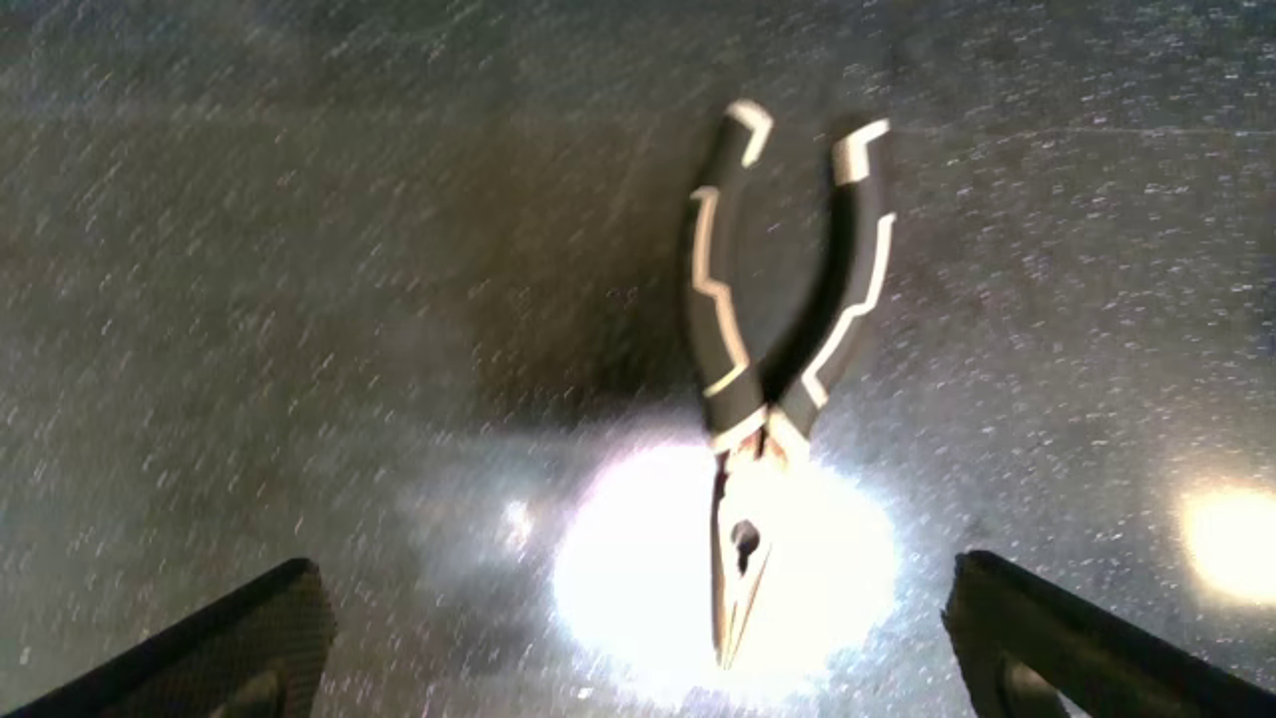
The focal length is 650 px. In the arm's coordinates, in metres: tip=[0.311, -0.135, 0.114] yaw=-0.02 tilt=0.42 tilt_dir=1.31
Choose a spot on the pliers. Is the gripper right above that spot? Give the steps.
Pliers: at (760, 407)
Spot straight below the gripper: (612, 457)
Error right in the image ≈ 0.044 m
Error up in the image ≈ 0.017 m
Image right, in the arm's axes = (cos(yaw), sin(yaw)) = (cos(-0.02), sin(-0.02)) = (1.000, -0.020)
Image up, in the arm's axes = (-sin(yaw), cos(yaw)) = (0.020, 1.000)
Move = error right × image right + error up × image up = 0.044 × (1.000, -0.020) + 0.017 × (0.020, 1.000) = (0.044, 0.016) m
New position = tip + move = (0.311, -0.135) + (0.044, 0.016) = (0.355, -0.119) m
Distance to move = √(0.044² + 0.016²) = 0.047 m
Lined up (within 0.02 m)? 0.047 ≥ 0.02, so no
